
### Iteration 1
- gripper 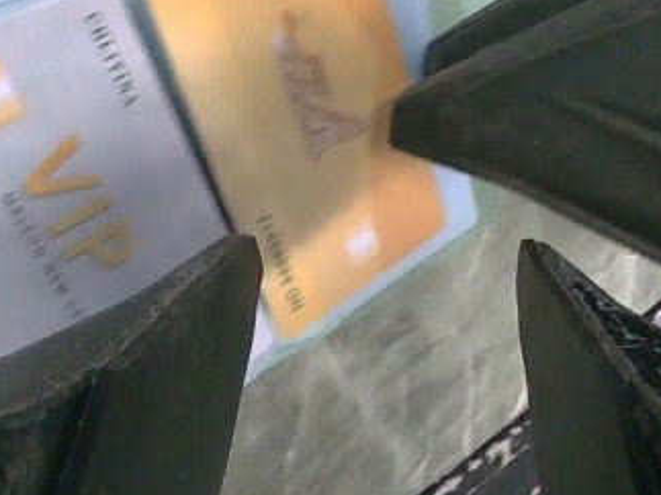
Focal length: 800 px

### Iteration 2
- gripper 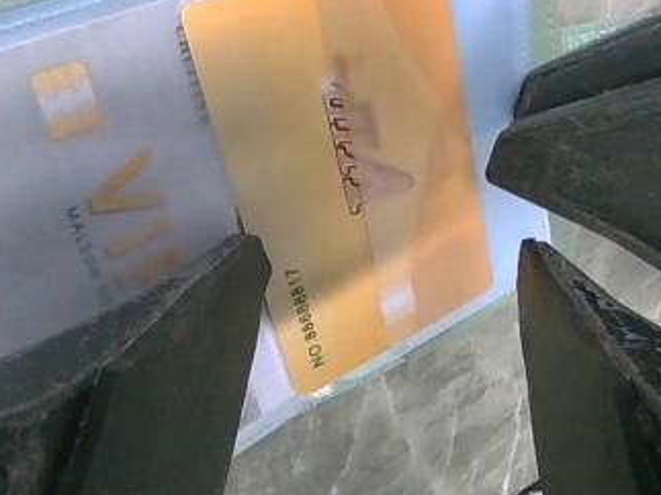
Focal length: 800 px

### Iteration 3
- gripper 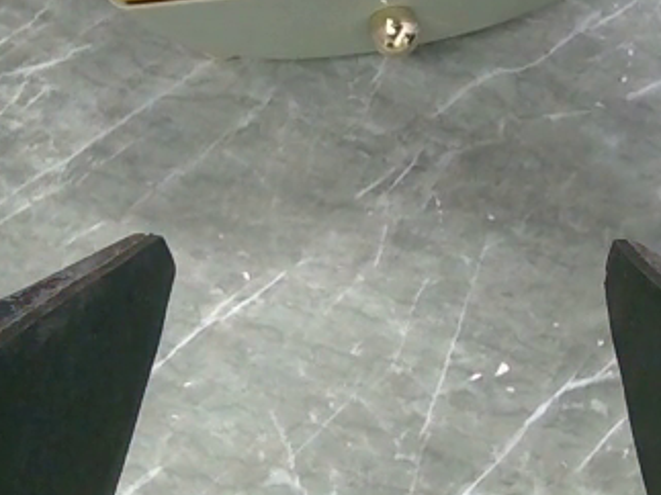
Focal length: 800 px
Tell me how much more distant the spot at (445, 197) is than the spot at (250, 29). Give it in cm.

5.2 cm

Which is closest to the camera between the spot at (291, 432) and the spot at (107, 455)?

The spot at (107, 455)

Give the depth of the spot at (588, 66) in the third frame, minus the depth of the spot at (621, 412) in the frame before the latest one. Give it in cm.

31.1 cm

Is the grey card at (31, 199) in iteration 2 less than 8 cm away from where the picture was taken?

No

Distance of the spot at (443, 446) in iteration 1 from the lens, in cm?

23.9 cm

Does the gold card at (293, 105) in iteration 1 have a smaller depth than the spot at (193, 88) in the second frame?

No

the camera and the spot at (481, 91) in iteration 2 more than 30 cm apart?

No

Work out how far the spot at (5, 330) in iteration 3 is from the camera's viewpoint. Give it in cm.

10.6 cm

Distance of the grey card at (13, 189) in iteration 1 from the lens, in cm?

14.6 cm

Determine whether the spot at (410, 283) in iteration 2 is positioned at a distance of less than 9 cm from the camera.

No

